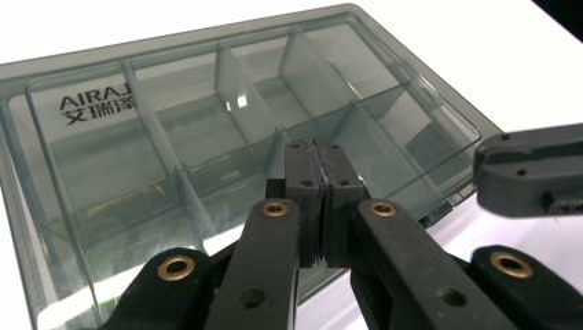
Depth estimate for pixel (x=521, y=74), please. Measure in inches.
Roughly 11.8 in.
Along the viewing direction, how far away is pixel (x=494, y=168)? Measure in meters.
Roughly 0.105 m.
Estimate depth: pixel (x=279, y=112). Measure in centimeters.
Roughly 19.7 cm.
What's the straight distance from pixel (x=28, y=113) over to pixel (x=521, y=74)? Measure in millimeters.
Roughly 394 mm.
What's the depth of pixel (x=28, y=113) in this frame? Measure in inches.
Roughly 4.9 in.
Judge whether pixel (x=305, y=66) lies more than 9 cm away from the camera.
Yes.
